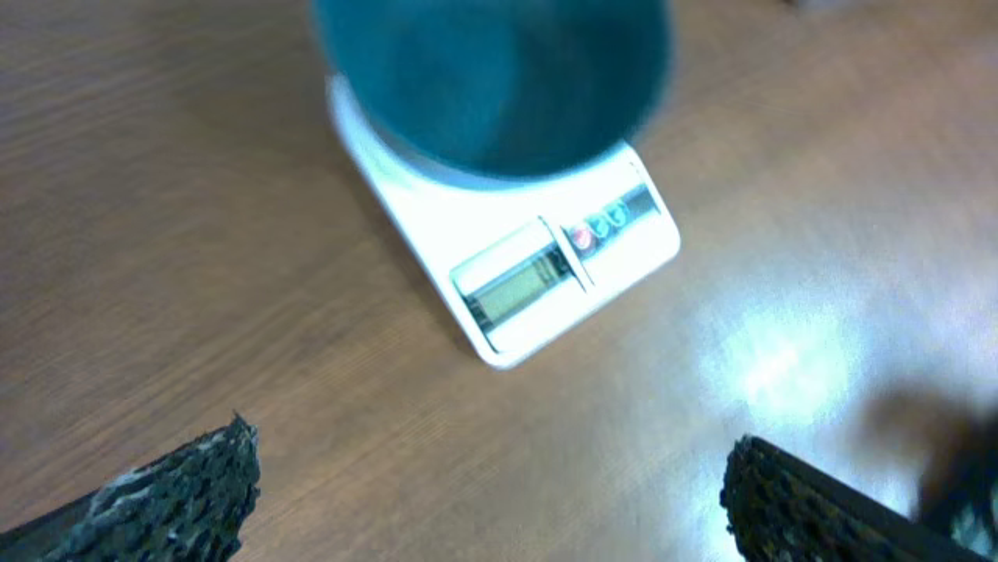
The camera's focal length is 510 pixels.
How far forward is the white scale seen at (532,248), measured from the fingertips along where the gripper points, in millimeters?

205 millimeters.

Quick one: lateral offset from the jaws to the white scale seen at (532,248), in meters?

0.019 meters right.

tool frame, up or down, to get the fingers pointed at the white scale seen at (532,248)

Down.

